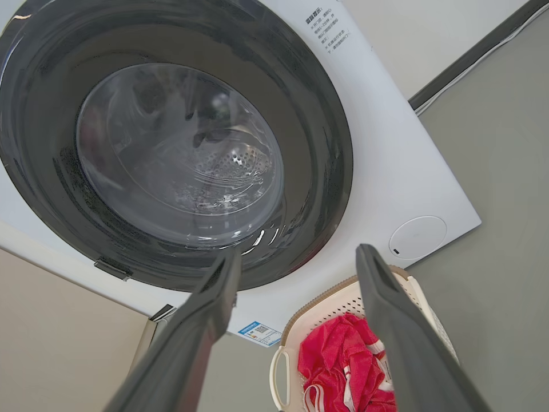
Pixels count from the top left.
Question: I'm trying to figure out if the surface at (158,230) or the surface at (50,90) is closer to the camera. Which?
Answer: surface at (50,90)

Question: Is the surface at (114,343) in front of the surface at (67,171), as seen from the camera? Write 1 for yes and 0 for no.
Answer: 0

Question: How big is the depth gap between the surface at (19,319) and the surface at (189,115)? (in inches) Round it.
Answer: 21

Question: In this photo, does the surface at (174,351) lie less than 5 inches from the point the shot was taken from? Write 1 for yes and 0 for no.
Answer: 1

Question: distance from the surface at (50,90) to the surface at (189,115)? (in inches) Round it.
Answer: 6

